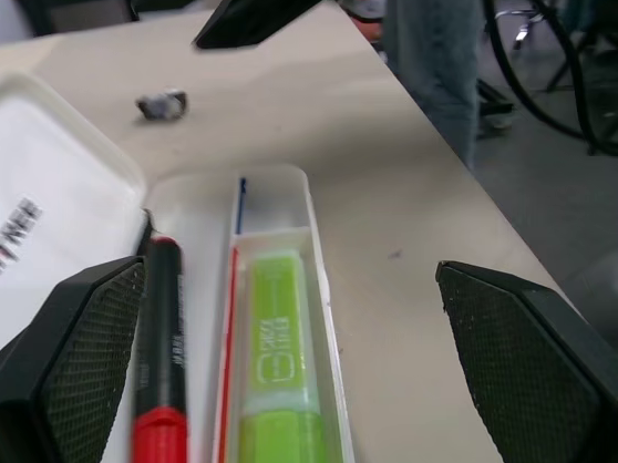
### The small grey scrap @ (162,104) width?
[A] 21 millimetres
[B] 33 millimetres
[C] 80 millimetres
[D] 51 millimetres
A

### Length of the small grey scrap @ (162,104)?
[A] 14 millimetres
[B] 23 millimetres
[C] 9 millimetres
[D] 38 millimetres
D

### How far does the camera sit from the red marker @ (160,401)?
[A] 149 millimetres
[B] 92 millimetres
A

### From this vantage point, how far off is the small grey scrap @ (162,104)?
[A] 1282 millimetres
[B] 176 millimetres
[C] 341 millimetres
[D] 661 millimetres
C

